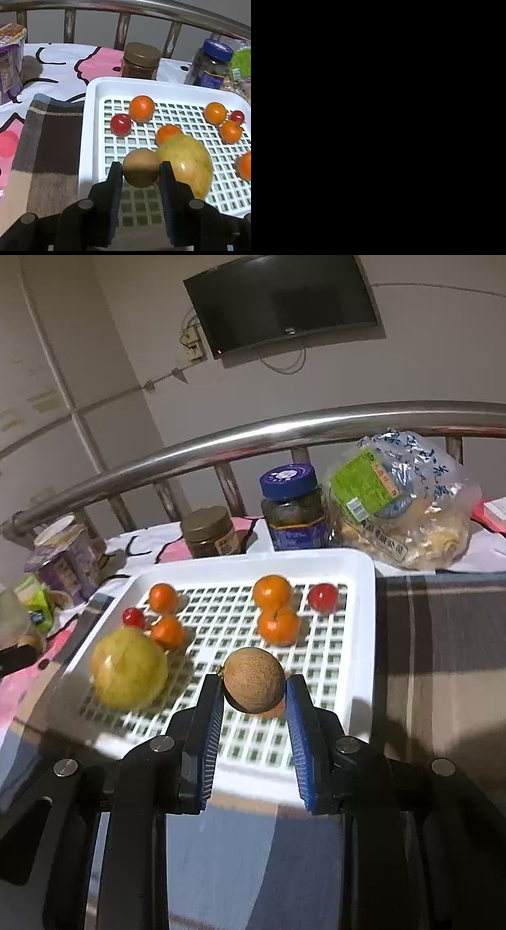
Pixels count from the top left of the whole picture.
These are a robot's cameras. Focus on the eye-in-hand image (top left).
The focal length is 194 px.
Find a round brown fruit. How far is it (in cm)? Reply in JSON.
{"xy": [141, 174], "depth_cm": 11.5}
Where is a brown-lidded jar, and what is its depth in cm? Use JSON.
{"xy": [141, 61], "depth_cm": 33.7}
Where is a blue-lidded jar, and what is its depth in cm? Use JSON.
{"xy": [212, 64], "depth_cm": 33.3}
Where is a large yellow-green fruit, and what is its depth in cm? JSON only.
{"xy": [188, 165], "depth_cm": 17.3}
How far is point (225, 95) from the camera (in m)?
0.365
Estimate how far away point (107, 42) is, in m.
1.514
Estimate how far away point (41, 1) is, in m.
0.368
